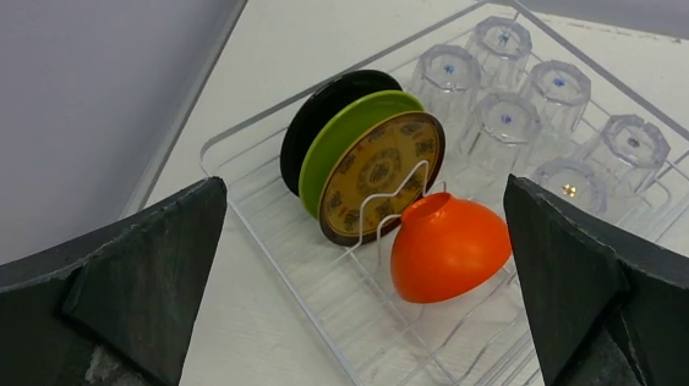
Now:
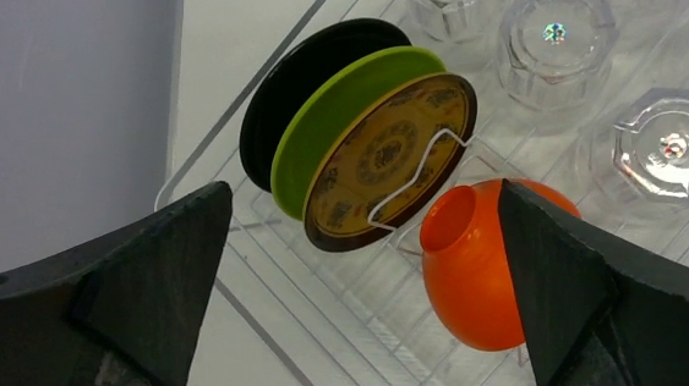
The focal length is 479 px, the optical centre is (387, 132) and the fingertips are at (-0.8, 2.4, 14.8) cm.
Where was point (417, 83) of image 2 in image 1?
[411, 116]
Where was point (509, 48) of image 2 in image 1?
[479, 119]
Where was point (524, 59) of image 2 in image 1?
[487, 127]
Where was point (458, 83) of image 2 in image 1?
[435, 128]
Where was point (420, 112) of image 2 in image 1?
[406, 145]
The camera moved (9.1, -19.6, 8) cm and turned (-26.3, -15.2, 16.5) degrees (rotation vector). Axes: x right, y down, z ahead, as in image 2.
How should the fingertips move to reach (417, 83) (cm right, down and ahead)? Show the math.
In image 1: (411, 116)
Lens distortion: small
Corrected for the turn = (411, 116) rotated by (26.3, 15.2, -16.5) degrees = (514, -159)
Disparity in y = -159 - 83 = -242 px
Pixels from centre = -159 - 132 = -291 px
Depth = (focal length · move down - pixels from centre · move ahead) / disparity = (479 · (-19.6) - (-291) · 8) / (-242) = (-9388.4 - (-2328)) / (-242) = -7060.4 / (-242) = 29.2 cm
Right of the camera = (x - centre x) · depth / focal length = (417 - 387) · 29.2 / 479 = 1.8 cm
Down from the camera = (y - centre y) · depth / focal length = (83 - 132) · 29.2 / 479 = -3.0 cm
From the fingertips = (right, down, depth) - fingertips = (1.8, -3.0, 29.2) - (-0.8, 2.4, 14.8) = (2.6, -5.4, 14.4) cm
Between the fingers? no
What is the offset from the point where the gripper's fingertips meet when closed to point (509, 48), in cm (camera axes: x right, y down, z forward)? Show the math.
In image 1: (479, 119)
Lens distortion: small
Corrected for the turn = (479, 119) rotated by (26.3, 15.2, -16.5) degrees = (601, -190)
Disparity in y = -190 - 48 = -238 px
Pixels from centre = -190 - 132 = -322 px
Depth = (focal length · move down - pixels from centre · move ahead) / disparity = (479 · (-19.6) - (-322) · 8) / (-238) = (-9388.4 - (-2576)) / (-238) = -6812.4 / (-238) = 28.6 cm
Right of the camera = (x - centre x) · depth / focal length = (509 - 387) · 28.6 / 479 = 7.3 cm
Down from the camera = (y - centre y) · depth / focal length = (48 - 132) · 28.6 / 479 = -5.0 cm
From the fingertips = (right, down, depth) - fingertips = (7.3, -5.0, 28.6) - (-0.8, 2.4, 14.8) = (8.1, -7.4, 13.8) cm
Between the fingers? no
